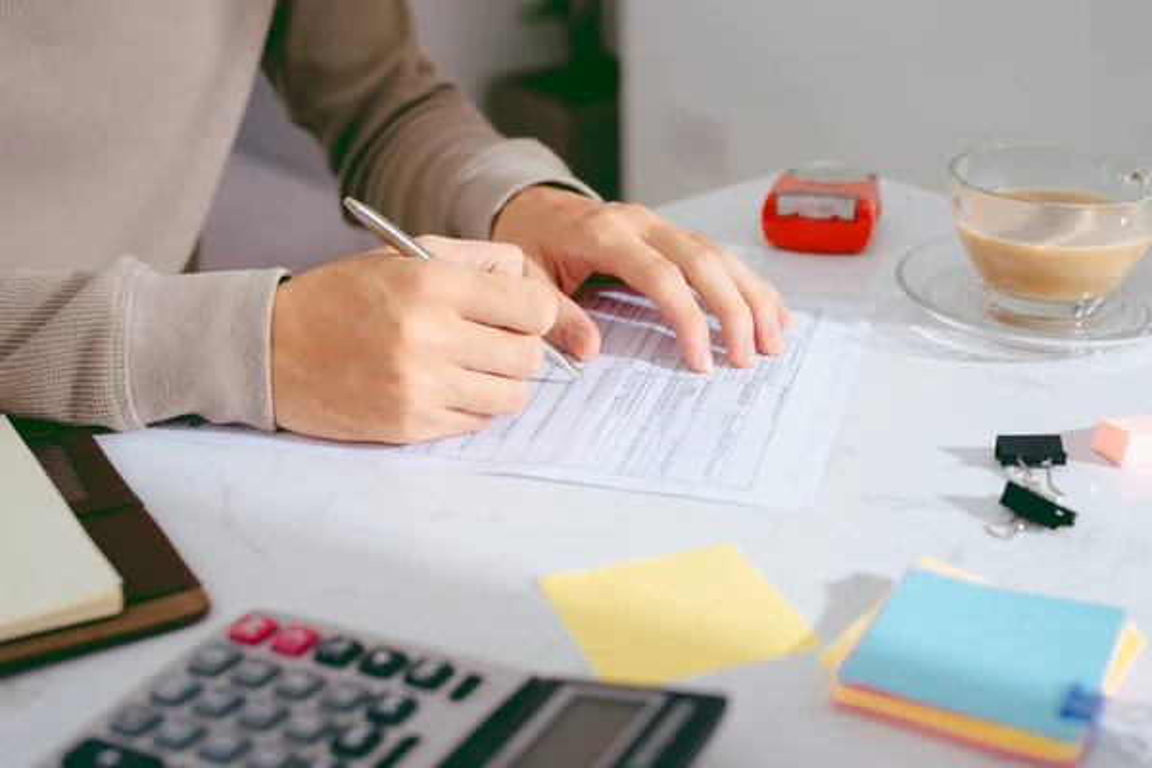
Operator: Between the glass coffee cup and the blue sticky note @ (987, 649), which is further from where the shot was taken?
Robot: glass coffee cup
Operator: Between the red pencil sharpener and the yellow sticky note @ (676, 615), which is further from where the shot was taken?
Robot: red pencil sharpener
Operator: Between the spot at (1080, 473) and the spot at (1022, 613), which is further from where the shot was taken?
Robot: spot at (1080, 473)
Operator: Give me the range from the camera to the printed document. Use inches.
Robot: 28.4
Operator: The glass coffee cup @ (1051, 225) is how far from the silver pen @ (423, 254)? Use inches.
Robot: 9.8
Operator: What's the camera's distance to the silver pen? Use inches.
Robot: 29.7
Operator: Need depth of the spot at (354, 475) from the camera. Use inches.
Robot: 27.0
